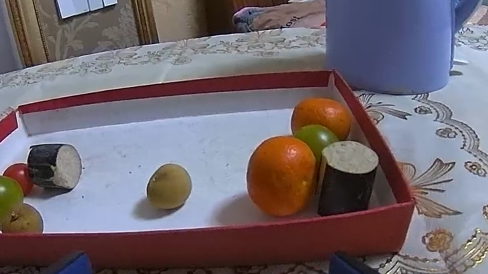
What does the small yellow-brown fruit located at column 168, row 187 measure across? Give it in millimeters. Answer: ~26 mm
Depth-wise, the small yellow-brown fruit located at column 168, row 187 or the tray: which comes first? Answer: the small yellow-brown fruit
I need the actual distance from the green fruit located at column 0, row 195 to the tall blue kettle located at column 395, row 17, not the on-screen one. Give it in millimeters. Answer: ~379 mm
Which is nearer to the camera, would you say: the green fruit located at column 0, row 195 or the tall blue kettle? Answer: the green fruit
